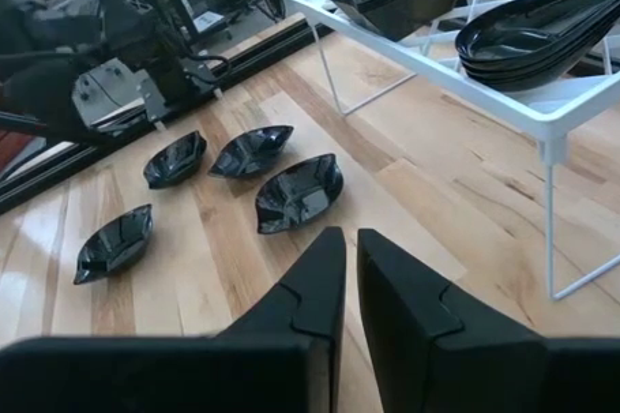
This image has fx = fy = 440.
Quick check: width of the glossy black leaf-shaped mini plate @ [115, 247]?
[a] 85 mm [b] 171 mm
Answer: a
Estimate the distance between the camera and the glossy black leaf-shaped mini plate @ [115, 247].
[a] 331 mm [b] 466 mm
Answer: b
